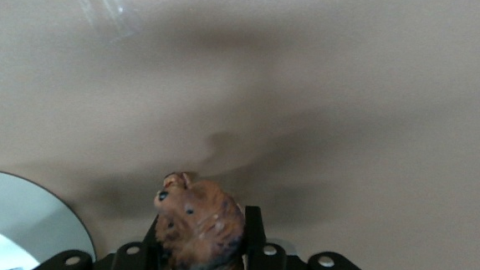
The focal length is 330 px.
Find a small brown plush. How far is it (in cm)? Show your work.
Location: (200, 221)
Endpoints: (156, 236), (242, 236)
Span in the image = 242 - 156 = 86 px
Actual span ≈ 3.4 cm
Distance = focal length × actual span / span in the image = 330 × 3.4 / 86 = 13.0 cm
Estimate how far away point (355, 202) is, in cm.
18.1
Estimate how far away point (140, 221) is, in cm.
18.4
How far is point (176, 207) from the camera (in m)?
0.128
